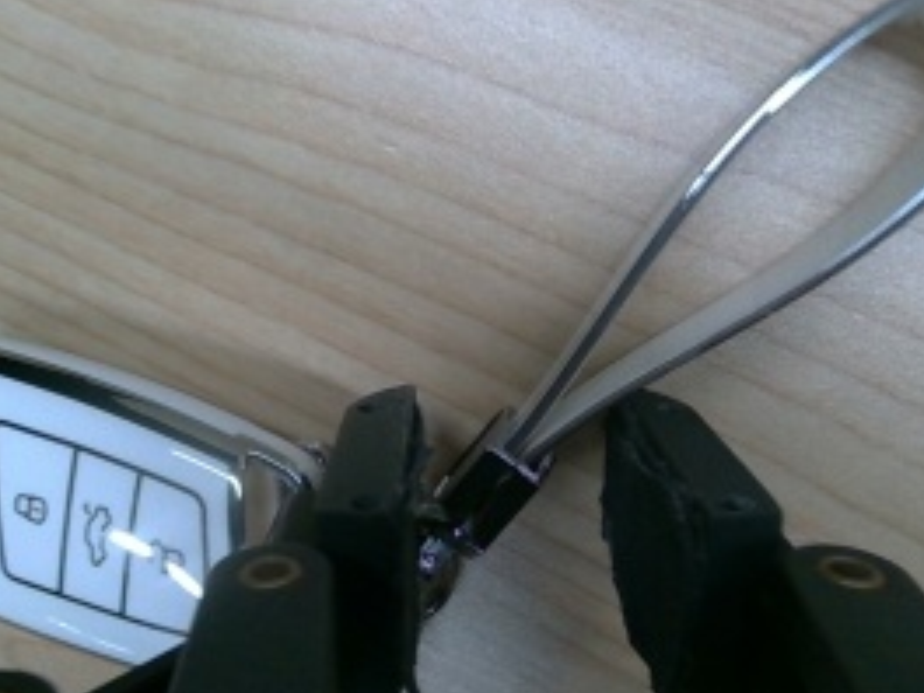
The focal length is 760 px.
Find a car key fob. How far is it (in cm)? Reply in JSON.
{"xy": [92, 484], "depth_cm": 10.2}
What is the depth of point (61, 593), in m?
0.106
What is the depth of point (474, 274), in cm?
10.8
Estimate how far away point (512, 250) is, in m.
0.107
